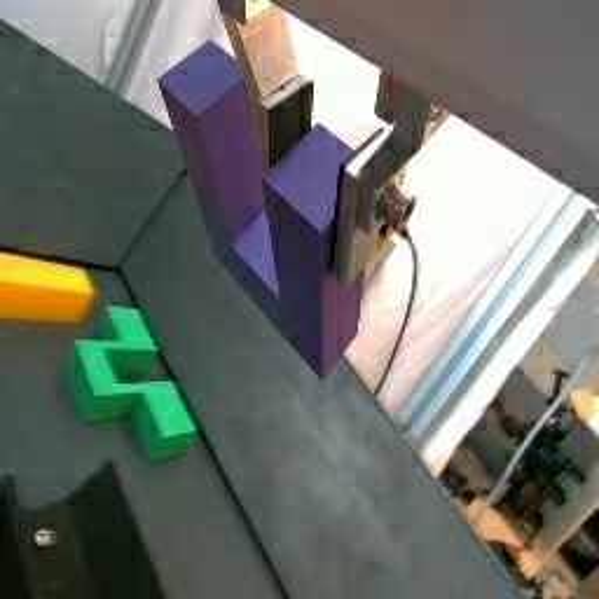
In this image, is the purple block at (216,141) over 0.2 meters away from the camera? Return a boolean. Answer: False
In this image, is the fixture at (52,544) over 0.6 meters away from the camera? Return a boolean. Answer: False
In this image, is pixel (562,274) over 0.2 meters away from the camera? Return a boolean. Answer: True
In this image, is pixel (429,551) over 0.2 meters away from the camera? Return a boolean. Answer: True
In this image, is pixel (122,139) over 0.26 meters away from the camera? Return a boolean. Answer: True
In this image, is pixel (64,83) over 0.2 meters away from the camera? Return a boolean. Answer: True
